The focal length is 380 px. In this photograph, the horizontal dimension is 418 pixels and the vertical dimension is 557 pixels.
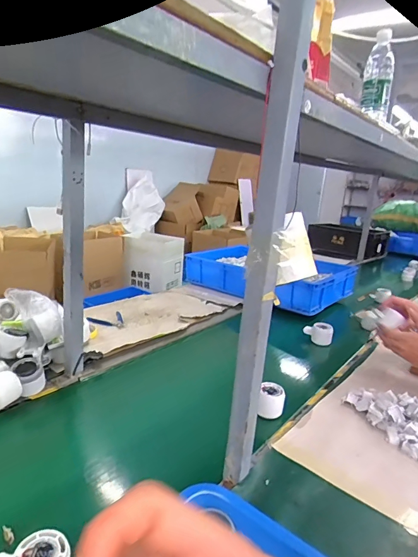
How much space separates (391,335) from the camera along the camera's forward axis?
90.9 cm

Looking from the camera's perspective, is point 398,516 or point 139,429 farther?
point 139,429

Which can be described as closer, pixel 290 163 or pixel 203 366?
pixel 290 163

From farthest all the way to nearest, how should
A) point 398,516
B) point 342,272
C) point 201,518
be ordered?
point 342,272 > point 398,516 > point 201,518

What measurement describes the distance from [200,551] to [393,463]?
636mm

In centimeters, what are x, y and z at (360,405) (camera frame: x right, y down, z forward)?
(32.0, 26.8, 79.7)

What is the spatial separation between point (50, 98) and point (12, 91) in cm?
5.8

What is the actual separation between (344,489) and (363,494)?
0.027m

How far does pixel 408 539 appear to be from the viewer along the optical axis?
0.509 meters

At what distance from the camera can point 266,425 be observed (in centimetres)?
75.8

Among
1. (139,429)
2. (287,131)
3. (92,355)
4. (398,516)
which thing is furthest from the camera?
(139,429)

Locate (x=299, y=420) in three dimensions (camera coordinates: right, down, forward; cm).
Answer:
(17.5, 27.6, 73.3)

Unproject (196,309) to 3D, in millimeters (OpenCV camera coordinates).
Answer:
(-42, 108, 1305)

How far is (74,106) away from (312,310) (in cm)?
98.2

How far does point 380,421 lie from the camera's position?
74.4 cm

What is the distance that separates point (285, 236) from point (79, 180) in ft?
1.425

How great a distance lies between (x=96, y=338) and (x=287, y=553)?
0.718m

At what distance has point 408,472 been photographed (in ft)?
2.083

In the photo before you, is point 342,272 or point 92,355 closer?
point 92,355

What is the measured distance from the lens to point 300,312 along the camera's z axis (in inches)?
52.47

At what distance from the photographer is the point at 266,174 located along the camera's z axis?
1.501ft

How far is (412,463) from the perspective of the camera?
657mm

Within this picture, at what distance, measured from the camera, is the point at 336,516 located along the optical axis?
0.538 metres
